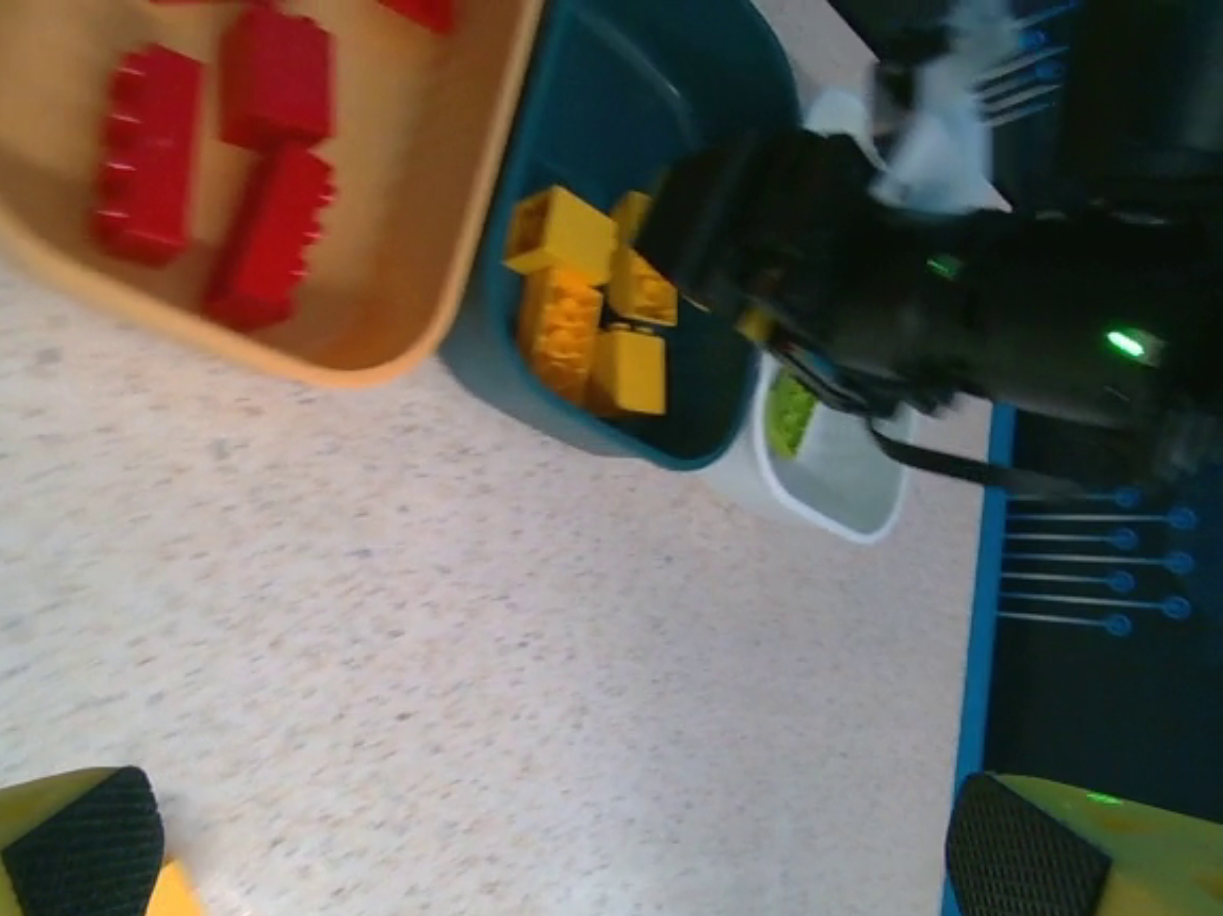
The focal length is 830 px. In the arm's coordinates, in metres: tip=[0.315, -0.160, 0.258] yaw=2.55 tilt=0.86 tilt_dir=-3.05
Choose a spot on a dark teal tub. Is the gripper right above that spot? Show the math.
Dark teal tub: pixel (595, 107)
Going straight down, the gripper lands at: (71, 624)
Error right in the image: about 0.237 m
Error up in the image: about 0.253 m
Image right, in the arm's axes = (cos(yaw), sin(yaw)) = (cos(2.55), sin(2.55)) = (-0.830, 0.558)
Image up, in the arm's axes = (-sin(yaw), cos(yaw)) = (-0.558, -0.830)
Move = error right * image right + error up * image up = 0.237 * (-0.830, 0.558) + 0.253 * (-0.558, -0.830) = (-0.338, -0.078) m
Goal = tip + move = (0.315, -0.160) + (-0.338, -0.078) = (-0.023, -0.238) m
Length of the move = sqrt((-0.338)^2 + (-0.078)^2) = 0.347 m
Lined up (within 0.02 m)? 0.347 >= 0.02, so no
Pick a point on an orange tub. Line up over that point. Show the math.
Orange tub: pixel (403, 277)
Going straight down, the gripper lands at: (71, 624)
Error right in the image: about 0.107 m
Error up in the image: about 0.131 m
Image right, in the arm's axes = (cos(yaw), sin(yaw)) = (cos(2.55), sin(2.55)) = (-0.830, 0.558)
Image up, in the arm's axes = (-sin(yaw), cos(yaw)) = (-0.558, -0.830)
Move = error right * image right + error up * image up = 0.107 * (-0.830, 0.558) + 0.131 * (-0.558, -0.830) = (-0.162, -0.049) m
Goal = tip + move = (0.315, -0.160) + (-0.162, -0.049) = (0.153, -0.209) m
Length of the move = sqrt((-0.162)^2 + (-0.049)^2) = 0.169 m
Lined up before moving (within 0.02 m)? 0.169 >= 0.02, so no
